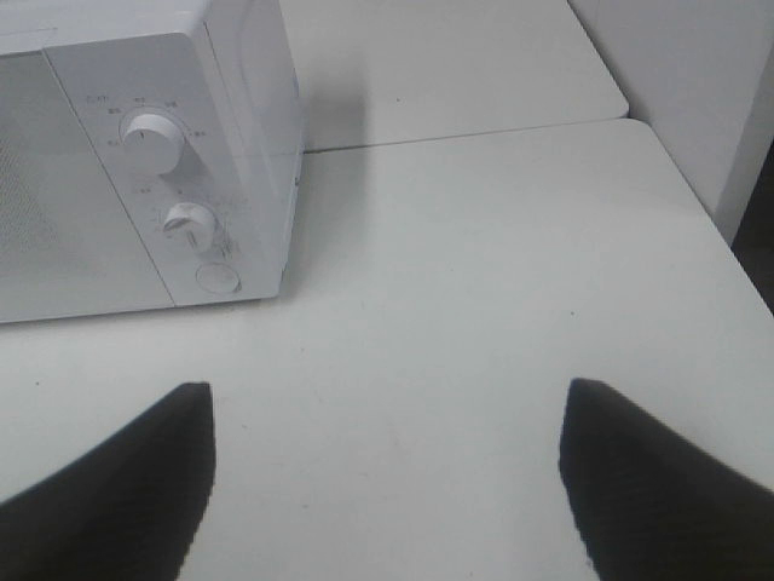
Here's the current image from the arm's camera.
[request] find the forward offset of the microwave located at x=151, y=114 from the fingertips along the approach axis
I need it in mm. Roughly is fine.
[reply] 311 mm
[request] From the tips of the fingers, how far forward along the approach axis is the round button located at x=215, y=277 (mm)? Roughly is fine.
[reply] 374 mm
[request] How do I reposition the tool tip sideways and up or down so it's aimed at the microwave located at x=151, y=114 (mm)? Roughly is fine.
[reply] 148 mm left, 23 mm up
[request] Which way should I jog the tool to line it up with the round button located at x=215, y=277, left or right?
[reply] Left
